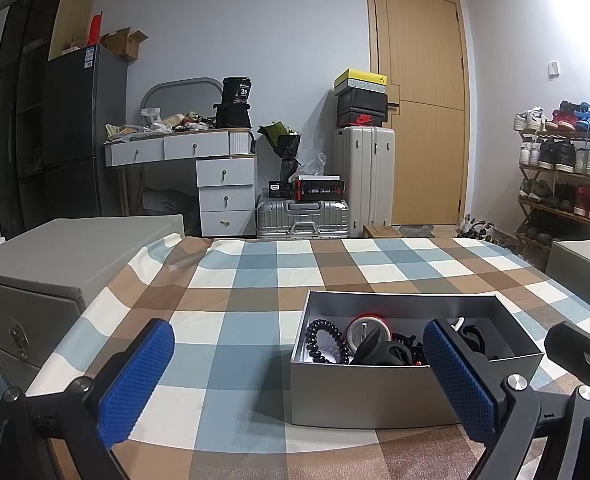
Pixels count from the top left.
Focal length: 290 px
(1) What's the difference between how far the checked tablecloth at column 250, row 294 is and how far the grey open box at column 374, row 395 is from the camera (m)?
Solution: 0.21
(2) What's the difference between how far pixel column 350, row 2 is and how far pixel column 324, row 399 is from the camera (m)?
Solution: 1.54
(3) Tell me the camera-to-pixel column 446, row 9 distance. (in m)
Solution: 1.73
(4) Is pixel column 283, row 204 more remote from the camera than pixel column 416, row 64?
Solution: no
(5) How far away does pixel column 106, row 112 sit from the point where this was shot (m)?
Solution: 1.56
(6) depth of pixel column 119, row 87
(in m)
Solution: 1.66
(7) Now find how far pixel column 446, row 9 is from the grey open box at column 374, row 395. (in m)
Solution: 2.93
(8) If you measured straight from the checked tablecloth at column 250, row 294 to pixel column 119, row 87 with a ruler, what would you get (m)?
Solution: 2.14
